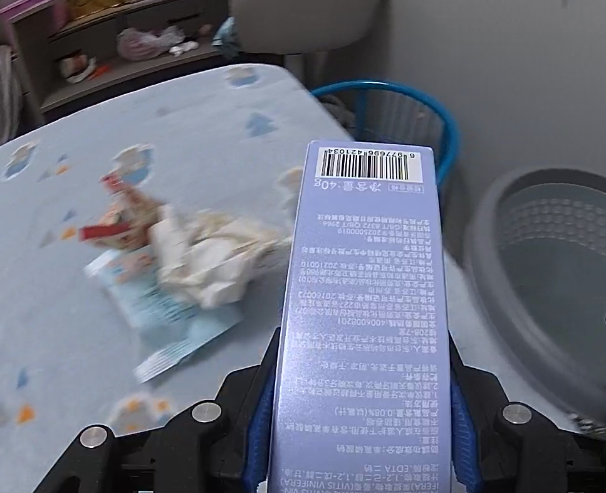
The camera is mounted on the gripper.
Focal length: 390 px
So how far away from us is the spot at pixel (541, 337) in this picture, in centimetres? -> Roughly 19 centimetres.
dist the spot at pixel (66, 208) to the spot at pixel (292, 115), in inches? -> It comes to 11 inches.
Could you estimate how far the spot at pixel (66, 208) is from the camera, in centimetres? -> The camera is 34 centimetres from the spot at pixel (66, 208).
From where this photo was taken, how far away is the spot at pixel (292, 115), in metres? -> Depth: 0.42 metres.
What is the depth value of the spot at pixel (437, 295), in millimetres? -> 97 millimetres or so.
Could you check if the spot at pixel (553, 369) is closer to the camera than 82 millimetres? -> No.
